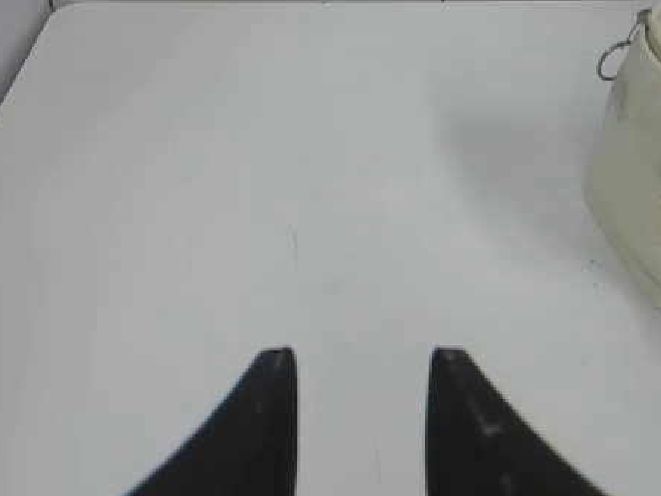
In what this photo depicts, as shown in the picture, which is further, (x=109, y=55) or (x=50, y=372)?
(x=109, y=55)

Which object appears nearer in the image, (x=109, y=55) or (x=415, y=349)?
(x=415, y=349)

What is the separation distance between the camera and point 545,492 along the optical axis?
7.8 centimetres

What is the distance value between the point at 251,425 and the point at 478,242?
36.3 cm

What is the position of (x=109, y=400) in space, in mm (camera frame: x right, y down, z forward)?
(-109, 75, 370)

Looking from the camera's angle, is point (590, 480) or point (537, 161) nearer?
point (590, 480)

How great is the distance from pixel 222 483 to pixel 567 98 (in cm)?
51.2

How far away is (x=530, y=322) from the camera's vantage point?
401mm

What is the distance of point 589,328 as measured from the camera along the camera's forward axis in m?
0.399

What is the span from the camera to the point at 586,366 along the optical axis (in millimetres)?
382

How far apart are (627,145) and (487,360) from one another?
5.50 inches

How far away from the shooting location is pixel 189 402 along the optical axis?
1.212ft

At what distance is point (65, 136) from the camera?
504mm

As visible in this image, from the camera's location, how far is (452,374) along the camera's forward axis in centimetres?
10.7

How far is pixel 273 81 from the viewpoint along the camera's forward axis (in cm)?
54.8

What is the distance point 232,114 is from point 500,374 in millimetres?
268

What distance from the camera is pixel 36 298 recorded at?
41.3 centimetres

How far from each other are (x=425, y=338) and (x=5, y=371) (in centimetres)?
21.8

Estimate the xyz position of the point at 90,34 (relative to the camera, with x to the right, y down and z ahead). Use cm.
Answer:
(-19.5, -17.4, 59.0)

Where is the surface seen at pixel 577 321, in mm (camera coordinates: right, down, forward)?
(137, 40, 402)

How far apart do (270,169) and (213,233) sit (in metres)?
0.066
